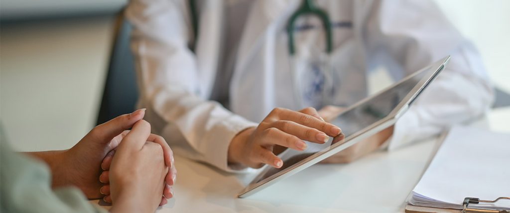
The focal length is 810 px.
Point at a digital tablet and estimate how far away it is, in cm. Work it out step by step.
Location: (353, 126)
Opposite edges: (239, 197), (449, 58)
Span in the image = √((449 - 239)² + (197 - 58)²) = 252 px
Real span ≈ 27.5 cm
Depth = focal length · real span / span in the image = 810 · 27.5 / 252 = 88.4 cm
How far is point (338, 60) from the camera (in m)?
1.38
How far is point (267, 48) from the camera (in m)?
1.35
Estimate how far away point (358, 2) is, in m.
1.34
